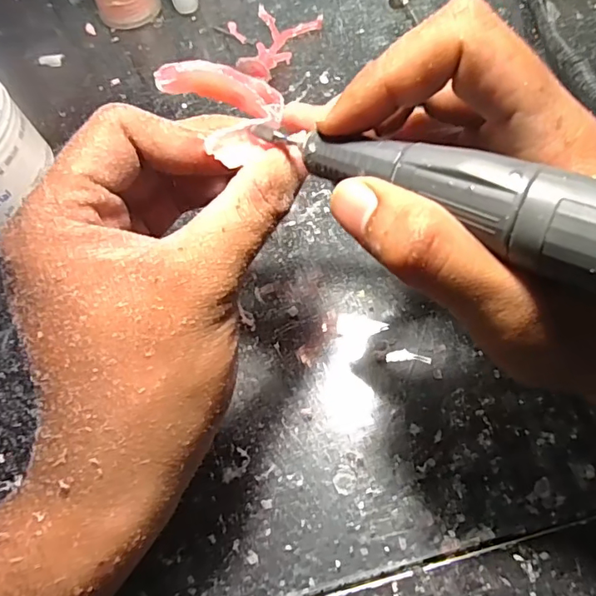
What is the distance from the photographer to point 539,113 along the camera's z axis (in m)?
0.12

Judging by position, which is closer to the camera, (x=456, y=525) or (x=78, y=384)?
(x=78, y=384)

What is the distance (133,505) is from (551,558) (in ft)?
0.51

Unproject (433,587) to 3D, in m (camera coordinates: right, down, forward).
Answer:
(0.052, 0.110, 0.196)

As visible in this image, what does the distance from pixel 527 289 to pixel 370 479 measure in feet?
0.40

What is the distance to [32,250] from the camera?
15.4 centimetres

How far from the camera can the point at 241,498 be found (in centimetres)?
22.0

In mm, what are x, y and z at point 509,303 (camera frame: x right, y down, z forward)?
(55, 1, 126)

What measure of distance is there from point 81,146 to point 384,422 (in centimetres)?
15.8

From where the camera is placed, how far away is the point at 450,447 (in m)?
0.21

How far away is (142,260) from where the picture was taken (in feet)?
0.51

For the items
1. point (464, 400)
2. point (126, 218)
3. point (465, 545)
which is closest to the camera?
point (126, 218)

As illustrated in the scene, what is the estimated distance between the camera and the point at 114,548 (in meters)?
0.16

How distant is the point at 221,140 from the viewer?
0.572 ft

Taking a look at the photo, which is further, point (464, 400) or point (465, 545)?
point (464, 400)

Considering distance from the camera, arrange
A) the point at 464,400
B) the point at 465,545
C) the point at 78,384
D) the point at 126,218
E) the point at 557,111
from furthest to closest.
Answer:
the point at 464,400
the point at 465,545
the point at 126,218
the point at 78,384
the point at 557,111

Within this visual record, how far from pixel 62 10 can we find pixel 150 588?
0.40 meters

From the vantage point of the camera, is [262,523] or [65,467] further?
[262,523]

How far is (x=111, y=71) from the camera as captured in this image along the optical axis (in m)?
0.36

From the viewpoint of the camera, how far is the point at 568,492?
0.20 metres

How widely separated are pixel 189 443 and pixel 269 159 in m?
0.09

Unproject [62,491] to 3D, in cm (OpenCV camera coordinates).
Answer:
(-6.5, 5.4, 15.5)

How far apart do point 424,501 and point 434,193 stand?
13.5 centimetres
